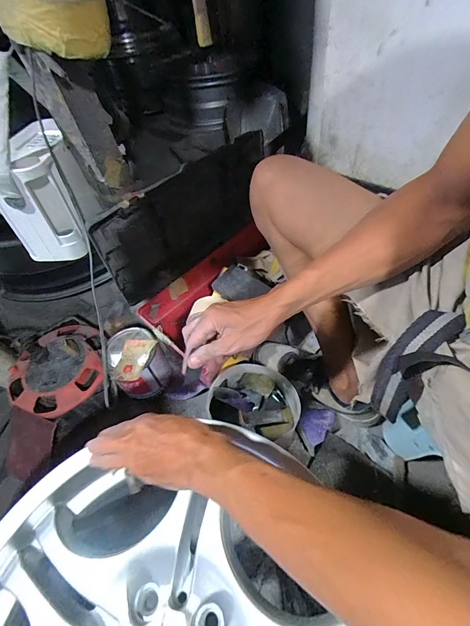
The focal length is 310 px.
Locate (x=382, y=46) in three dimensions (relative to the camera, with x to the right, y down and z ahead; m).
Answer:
(0.197, -0.356, 0.380)

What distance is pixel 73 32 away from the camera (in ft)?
1.018

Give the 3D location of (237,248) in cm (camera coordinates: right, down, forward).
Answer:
(0.6, -16.0, 73.6)

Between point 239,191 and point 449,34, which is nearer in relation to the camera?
point 449,34

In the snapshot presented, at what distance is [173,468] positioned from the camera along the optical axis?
1.097ft

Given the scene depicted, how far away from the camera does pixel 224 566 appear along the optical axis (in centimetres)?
34.8

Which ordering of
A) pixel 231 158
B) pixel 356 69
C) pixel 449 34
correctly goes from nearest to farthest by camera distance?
pixel 449 34 → pixel 356 69 → pixel 231 158

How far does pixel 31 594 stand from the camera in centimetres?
35.8

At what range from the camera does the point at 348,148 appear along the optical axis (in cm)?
51.1

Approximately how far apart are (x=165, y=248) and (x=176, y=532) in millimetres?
454

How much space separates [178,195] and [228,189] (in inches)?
5.15

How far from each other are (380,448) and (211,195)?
0.577 metres

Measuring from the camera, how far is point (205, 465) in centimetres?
30.4

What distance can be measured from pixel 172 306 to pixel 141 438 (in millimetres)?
358

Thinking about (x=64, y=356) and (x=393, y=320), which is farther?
(x=64, y=356)

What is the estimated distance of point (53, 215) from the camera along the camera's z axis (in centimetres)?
48.3

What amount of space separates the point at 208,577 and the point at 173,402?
0.338m

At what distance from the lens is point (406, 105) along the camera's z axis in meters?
0.412

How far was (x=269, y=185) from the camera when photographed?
43.3 centimetres

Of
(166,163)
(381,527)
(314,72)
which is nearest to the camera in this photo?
(381,527)

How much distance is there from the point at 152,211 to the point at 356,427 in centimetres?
55.2

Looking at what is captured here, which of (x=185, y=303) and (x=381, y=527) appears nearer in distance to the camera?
(x=381, y=527)

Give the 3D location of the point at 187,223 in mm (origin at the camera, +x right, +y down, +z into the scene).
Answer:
(-97, -184, 614)
